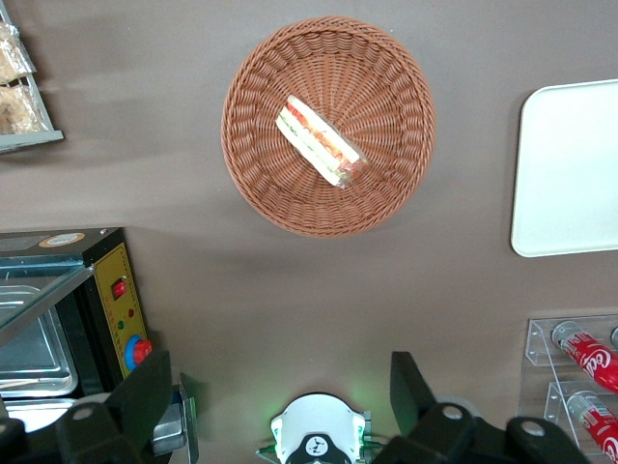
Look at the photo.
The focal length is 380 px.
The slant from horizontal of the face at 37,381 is 7 degrees.
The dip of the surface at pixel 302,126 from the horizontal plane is 46 degrees.
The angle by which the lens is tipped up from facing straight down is 19 degrees.
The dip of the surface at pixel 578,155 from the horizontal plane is 0 degrees.
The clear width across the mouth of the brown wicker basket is 27.6 centimetres.
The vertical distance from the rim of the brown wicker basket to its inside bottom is 4.4 centimetres.
